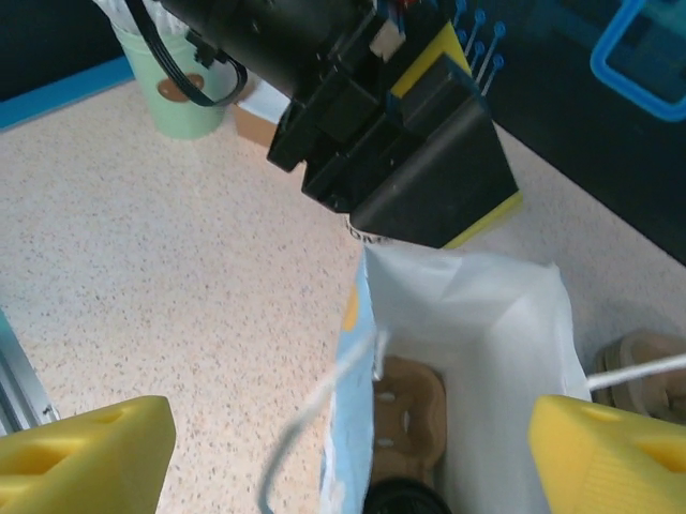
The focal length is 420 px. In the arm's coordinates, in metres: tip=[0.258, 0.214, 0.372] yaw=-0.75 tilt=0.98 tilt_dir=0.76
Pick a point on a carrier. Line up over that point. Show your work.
Carrier: pixel (406, 412)
Going straight down, the gripper lands at: (326, 464)
Gap right in the picture ≈ 0.091 m
Gap up in the picture ≈ 0.065 m
Picture right, in the arm's axes = (cos(yaw), sin(yaw)) = (cos(-0.75), sin(-0.75)) = (0.732, -0.682)
Picture up, in the arm's axes = (-sin(yaw), cos(yaw)) = (0.682, 0.732)
Move = gap right × picture right + gap up × picture up = 0.091 × (0.732, -0.682) + 0.065 × (0.682, 0.732) = (0.111, -0.014) m
Target = tip + move = (0.258, 0.214) + (0.111, -0.014) = (0.369, 0.200) m
Length of the move = √(0.111² + (-0.014)²) = 0.112 m
Lined up already (within 0.02 m)? 0.112 ≥ 0.02, so no
